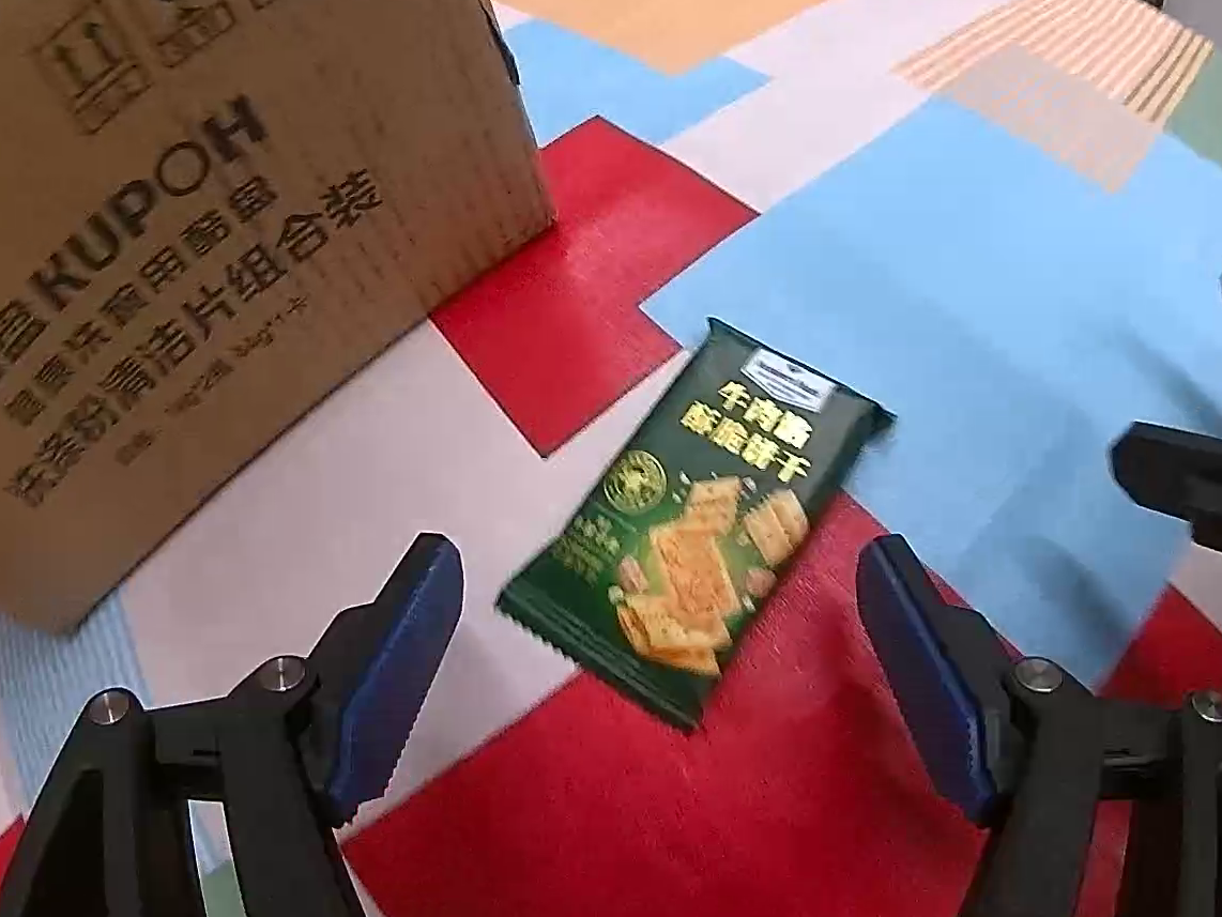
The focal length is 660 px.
**Question:** If the image were rotated by four quarter turns, would the brown cardboard box seen at (224,136) sit on the right or left?
**Answer:** Left.

**Question:** Is it false that the brown cardboard box seen at (224,136) sits right of the photo's centre?
**Answer:** Yes.

**Question:** Which side edge of the frame is the colourful patterned cloth seen at (854,126) farthest from: left or right?
**Answer:** Left.

